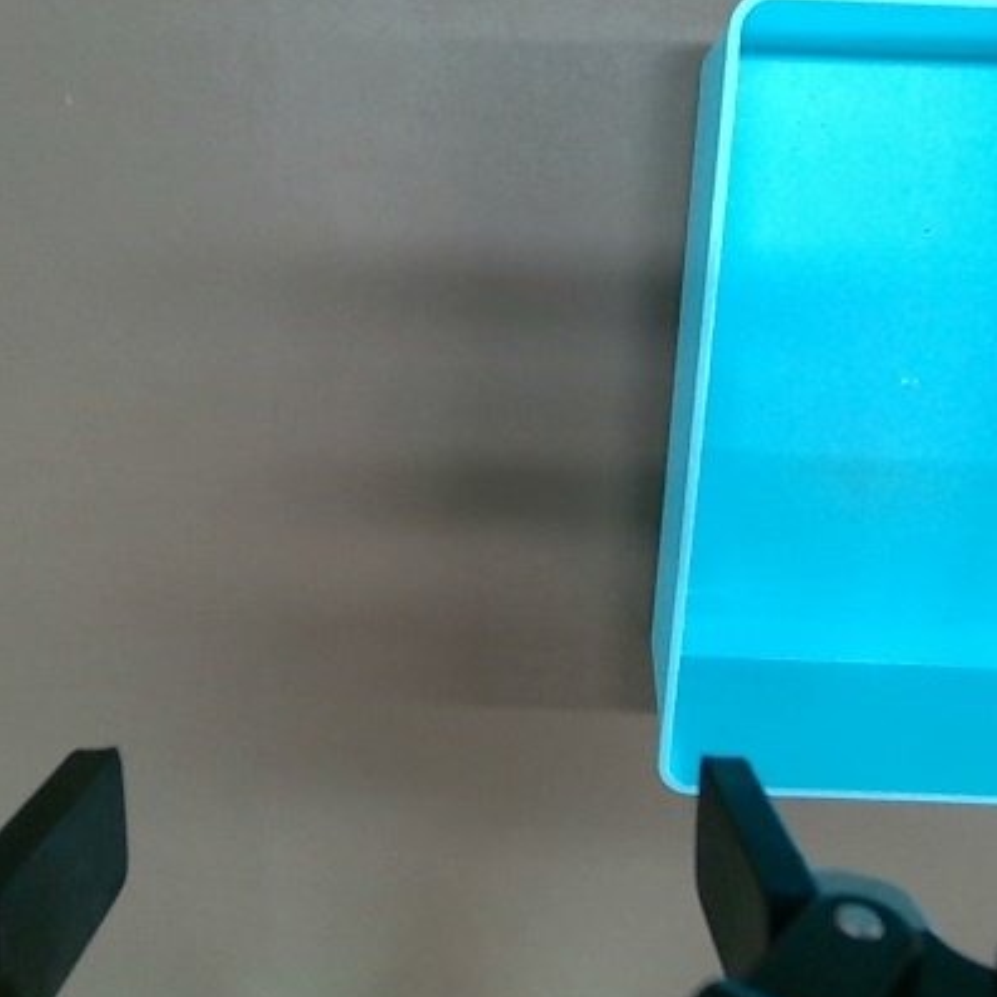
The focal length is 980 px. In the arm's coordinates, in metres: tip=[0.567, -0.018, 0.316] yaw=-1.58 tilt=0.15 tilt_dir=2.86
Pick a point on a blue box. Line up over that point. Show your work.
Blue box: pixel (973, 560)
Spot straight below the gripper: (481, 379)
Offset right in the image ≈ 0.249 m
Offset up in the image ≈ -0.095 m
Image right, in the arm's axes = (cos(yaw), sin(yaw)) = (cos(-1.58), sin(-1.58)) = (-0.009, -1.000)
Image up, in the arm's axes = (-sin(yaw), cos(yaw)) = (1.000, -0.009)
Move = offset right × image right + offset up × image up = 0.249 × (-0.009, -1.000) + (-0.095) × (1.000, -0.009) = (-0.097, -0.248) m
New position = tip + move = (0.567, -0.018) + (-0.097, -0.248) = (0.470, -0.266) m
Distance to move = √((-0.097)² + (-0.248)²) = 0.266 m
Lined up to begin with (within 0.02 m)? 0.266 ≥ 0.02, so no
